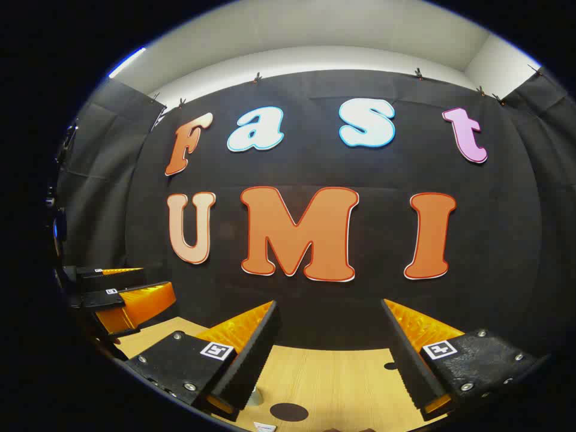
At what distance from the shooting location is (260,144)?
573 millimetres

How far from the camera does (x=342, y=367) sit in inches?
16.23

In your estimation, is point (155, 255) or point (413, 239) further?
point (155, 255)

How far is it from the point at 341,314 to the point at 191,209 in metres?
0.619

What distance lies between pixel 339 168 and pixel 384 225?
20.4cm

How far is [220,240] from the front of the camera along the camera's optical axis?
1.917ft

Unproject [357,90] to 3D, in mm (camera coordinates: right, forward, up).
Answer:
(200, 499, 477)

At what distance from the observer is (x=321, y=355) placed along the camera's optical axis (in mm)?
480

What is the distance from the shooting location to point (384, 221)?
1.486ft

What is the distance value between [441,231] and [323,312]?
0.416m

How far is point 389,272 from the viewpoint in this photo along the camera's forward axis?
17.18 inches

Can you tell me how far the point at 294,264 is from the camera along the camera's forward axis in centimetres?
50.8

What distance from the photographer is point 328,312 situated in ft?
1.574

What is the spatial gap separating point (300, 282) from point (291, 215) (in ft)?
0.685

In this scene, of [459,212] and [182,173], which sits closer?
[459,212]

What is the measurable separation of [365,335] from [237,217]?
552mm

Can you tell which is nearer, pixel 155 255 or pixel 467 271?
pixel 467 271

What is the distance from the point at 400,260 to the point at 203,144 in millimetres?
776

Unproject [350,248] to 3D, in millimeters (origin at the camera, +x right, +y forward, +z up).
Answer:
(155, 471, -90)

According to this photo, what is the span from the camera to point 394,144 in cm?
45.9

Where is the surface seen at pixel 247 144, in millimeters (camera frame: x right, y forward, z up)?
(-136, 587, 259)
